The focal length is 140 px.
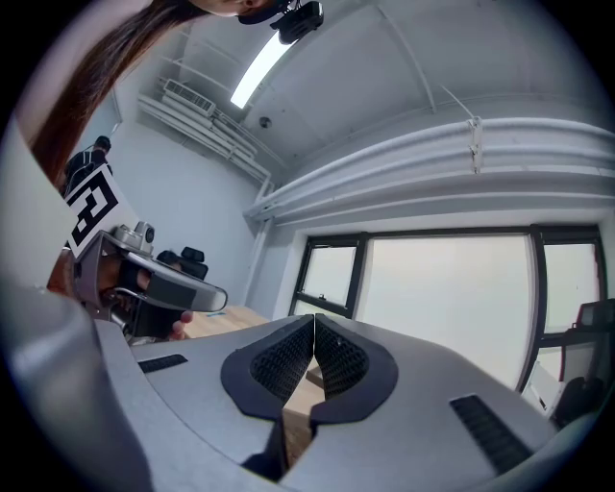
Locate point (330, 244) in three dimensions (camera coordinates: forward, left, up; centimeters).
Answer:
(189.6, -21.9, -1.0)

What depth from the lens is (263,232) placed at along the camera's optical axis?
7.776 ft

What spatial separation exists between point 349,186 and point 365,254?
2.369 feet

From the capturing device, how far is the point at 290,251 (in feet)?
6.464

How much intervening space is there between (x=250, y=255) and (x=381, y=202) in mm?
2207

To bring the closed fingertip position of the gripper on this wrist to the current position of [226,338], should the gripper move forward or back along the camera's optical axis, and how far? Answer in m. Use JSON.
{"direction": "back", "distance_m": 0.045}

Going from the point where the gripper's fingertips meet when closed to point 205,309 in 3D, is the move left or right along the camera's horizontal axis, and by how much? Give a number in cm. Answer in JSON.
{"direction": "left", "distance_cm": 9.7}

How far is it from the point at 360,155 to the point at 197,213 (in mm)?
2405

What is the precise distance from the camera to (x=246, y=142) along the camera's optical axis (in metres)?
1.987

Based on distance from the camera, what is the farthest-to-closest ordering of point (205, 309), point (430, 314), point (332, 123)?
point (332, 123) > point (430, 314) > point (205, 309)

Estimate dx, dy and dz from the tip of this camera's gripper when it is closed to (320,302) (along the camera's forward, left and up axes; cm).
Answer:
(157.9, -9.1, -66.0)

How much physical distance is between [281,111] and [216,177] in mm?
1508

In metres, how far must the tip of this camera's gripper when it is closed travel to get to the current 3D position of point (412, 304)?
1.369

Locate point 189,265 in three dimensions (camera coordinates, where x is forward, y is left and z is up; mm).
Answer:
(1585, 1666, -295)

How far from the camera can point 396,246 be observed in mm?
1341

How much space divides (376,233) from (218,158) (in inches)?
112.49

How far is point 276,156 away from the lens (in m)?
2.417

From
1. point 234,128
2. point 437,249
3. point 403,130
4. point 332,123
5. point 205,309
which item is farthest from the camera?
point 234,128

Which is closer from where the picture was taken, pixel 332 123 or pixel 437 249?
pixel 437 249

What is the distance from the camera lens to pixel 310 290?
1910mm

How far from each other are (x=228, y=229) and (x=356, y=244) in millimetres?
2062

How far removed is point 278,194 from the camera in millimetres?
1632

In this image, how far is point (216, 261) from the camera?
2091 mm

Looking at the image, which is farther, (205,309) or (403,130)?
(403,130)

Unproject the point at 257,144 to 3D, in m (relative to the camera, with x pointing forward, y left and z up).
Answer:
(2.201, 1.016, 1.785)

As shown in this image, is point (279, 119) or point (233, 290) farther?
point (233, 290)

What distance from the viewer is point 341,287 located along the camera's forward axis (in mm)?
1606
